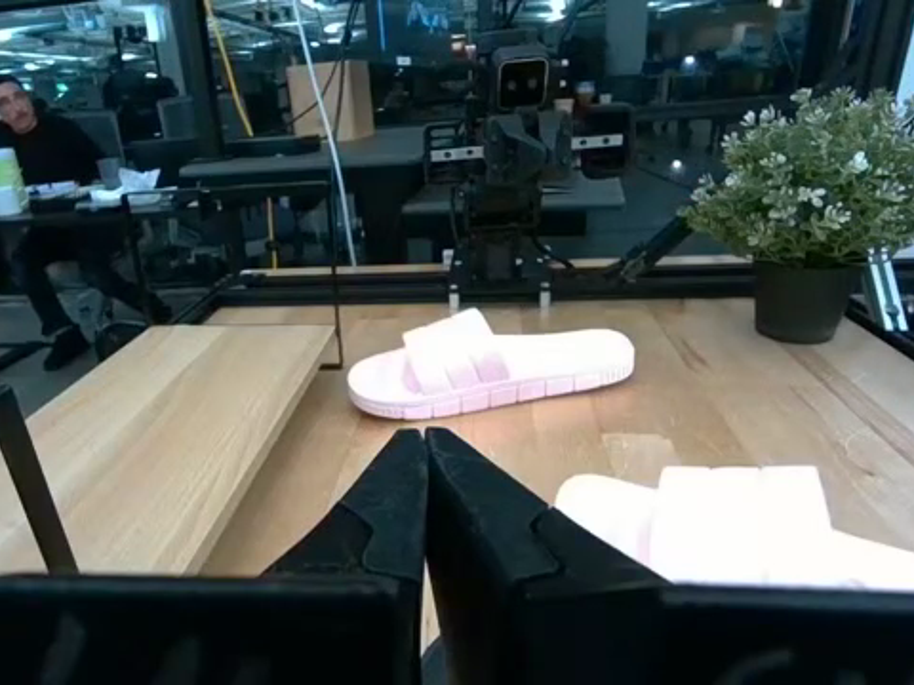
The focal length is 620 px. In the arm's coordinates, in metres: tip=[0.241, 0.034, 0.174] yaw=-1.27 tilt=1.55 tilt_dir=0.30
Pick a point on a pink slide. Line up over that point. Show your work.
Pink slide: pixel (465, 370)
Going straight down, the gripper lands: below the image
Gap right in the image ≈ 0.061 m
Gap up in the image ≈ 0.382 m
Image right, in the arm's axes = (cos(yaw), sin(yaw)) = (cos(-1.27), sin(-1.27)) = (0.296, -0.955)
Image up, in the arm's axes = (-sin(yaw), cos(yaw)) = (0.955, 0.296)
Move = gap right × image right + gap up × image up = 0.061 × (0.296, -0.955) + 0.382 × (0.955, 0.296) = (0.383, 0.055) m
Target = tip + move = (0.241, 0.034) + (0.383, 0.055) = (0.624, 0.089) m
Length of the move = √(0.383² + 0.055²) = 0.387 m
Lined up before moving (within 0.02 m)? 0.387 ≥ 0.02, so no
